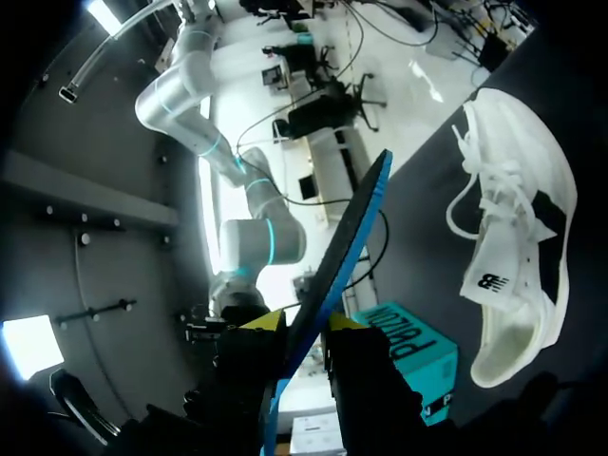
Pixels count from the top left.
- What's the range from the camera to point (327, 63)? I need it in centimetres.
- About 241.0 cm from the camera.
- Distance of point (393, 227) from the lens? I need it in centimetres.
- Close to 53.9 cm.
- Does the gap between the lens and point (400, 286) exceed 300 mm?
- Yes
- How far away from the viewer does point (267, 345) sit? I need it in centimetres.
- Point (267, 345) sits about 6.7 cm away.
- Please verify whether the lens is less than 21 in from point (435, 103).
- No
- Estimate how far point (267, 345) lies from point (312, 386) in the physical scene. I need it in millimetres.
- It's about 4114 mm.
